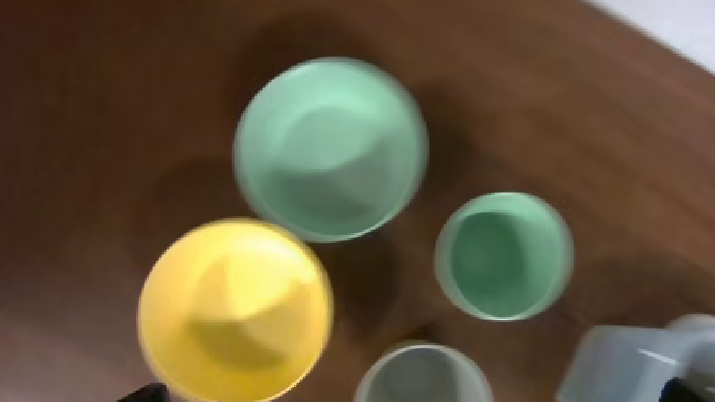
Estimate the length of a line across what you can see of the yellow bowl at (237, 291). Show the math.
True size ≈ 12.0 cm
Edges: (169, 248), (300, 379)
Apparent size = √((300 - 169)² + (379 - 248)²) = 185 px
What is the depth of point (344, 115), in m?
0.375
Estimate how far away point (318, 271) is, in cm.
35.9
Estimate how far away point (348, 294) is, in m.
0.376
